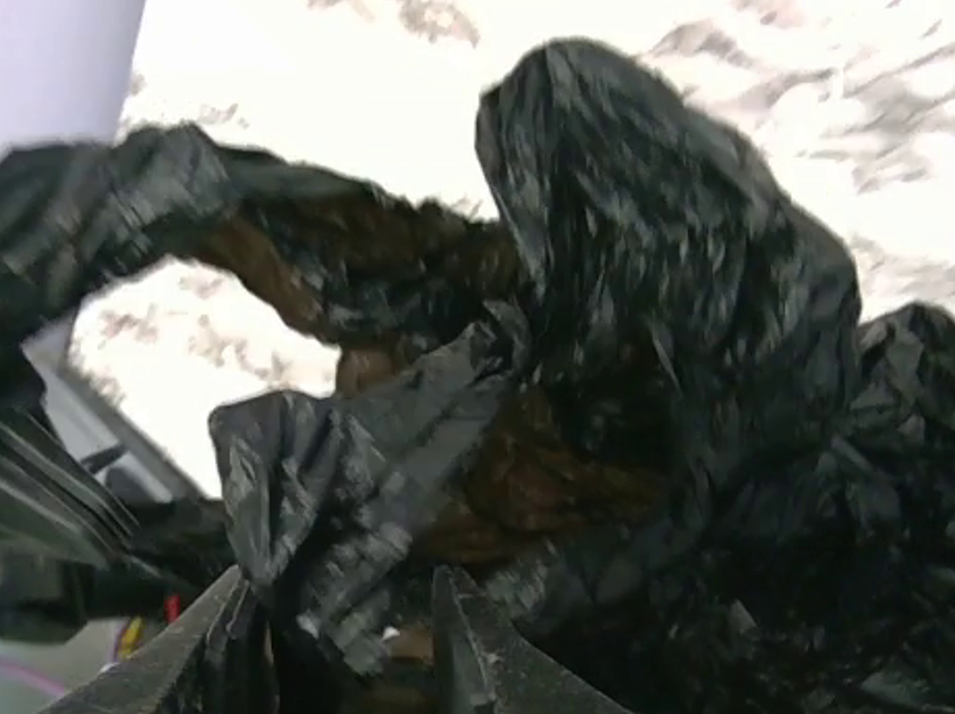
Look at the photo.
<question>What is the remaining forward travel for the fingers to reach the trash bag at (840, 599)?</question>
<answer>Approx. 3.6 cm.</answer>
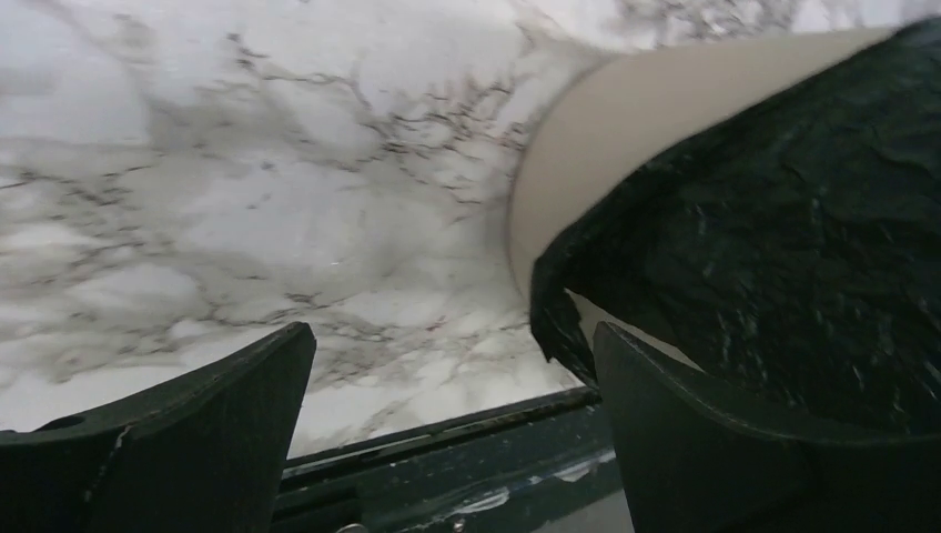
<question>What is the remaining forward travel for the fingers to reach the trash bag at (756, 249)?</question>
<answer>Approx. 2.7 cm.</answer>
